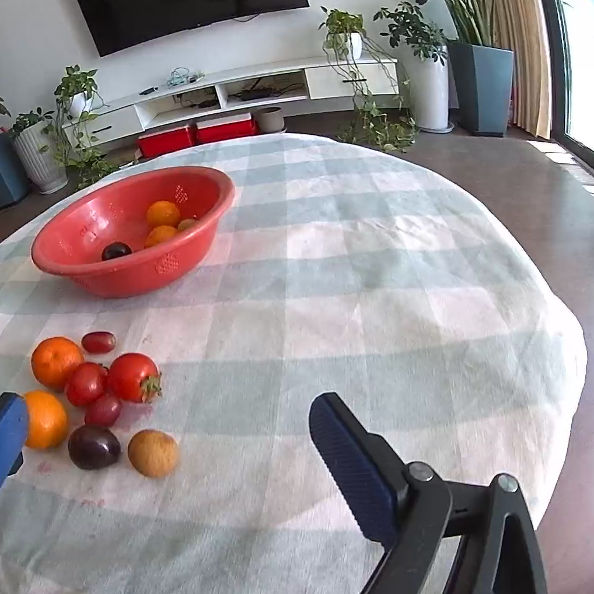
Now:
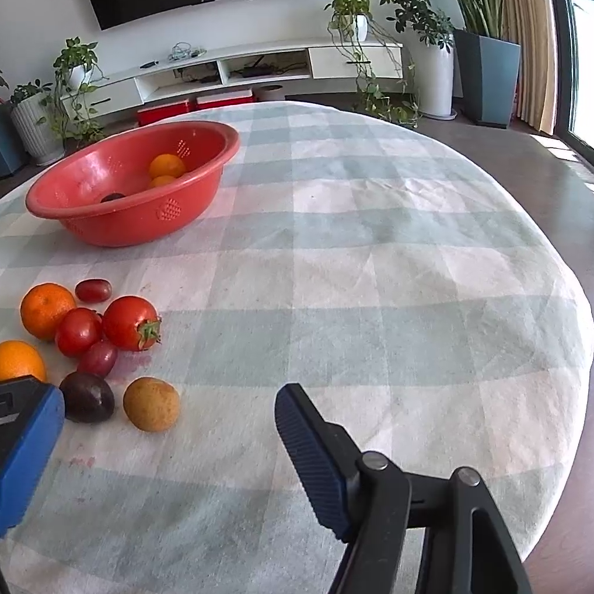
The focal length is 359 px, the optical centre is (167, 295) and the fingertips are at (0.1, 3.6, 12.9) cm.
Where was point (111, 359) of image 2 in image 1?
[116, 410]
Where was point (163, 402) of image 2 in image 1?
[163, 453]
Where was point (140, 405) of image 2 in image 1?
[142, 456]
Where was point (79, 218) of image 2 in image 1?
[83, 276]
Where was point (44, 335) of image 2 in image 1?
[53, 385]
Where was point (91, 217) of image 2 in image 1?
[95, 276]
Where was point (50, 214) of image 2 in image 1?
[55, 270]
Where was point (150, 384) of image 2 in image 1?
[151, 437]
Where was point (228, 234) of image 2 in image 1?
[224, 283]
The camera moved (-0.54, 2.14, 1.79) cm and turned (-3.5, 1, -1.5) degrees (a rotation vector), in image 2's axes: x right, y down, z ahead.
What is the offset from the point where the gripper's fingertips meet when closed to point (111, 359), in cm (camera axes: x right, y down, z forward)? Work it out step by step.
In image 1: (116, 410)
Lens distortion: too large to triangulate
Estimated depth ≈ 19.8 cm
Right of the camera = (x - centre x) * depth / focal length = (111 - 167) * 19.8 / 359 = -3.1 cm
Down from the camera = (y - centre y) * depth / focal length = (359 - 295) * 19.8 / 359 = 3.5 cm
From the fingertips = (right, down, depth) - fingertips = (-3.1, 3.5, 19.8) - (0.1, 3.6, 12.9) = (-3.2, -0.1, 6.9) cm
Is that point where the fingertips would close? no
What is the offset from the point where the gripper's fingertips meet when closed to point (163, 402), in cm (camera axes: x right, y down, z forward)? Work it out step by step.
In image 1: (163, 453)
Lens distortion: too large to triangulate
Estimated depth ≈ 16.0 cm
Right of the camera ≈ -0.1 cm
Down from the camera ≈ 4.9 cm
From the fingertips = (right, down, depth) - fingertips = (-0.1, 4.9, 16.0) - (0.1, 3.6, 12.9) = (-0.2, 1.3, 3.1) cm
Is that point where the fingertips would close? no
